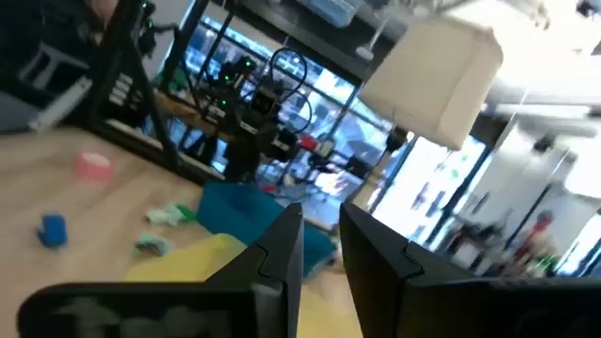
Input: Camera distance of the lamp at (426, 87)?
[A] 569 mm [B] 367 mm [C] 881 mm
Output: [A]
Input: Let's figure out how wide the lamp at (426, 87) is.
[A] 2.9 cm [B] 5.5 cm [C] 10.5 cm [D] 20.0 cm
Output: [D]
